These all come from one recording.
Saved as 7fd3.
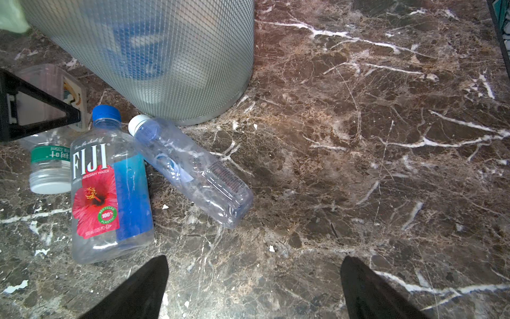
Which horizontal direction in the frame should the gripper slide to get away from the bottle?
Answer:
right
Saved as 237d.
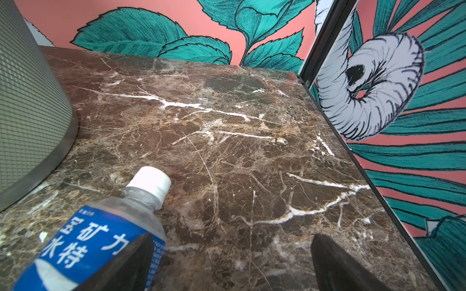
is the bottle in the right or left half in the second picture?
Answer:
left
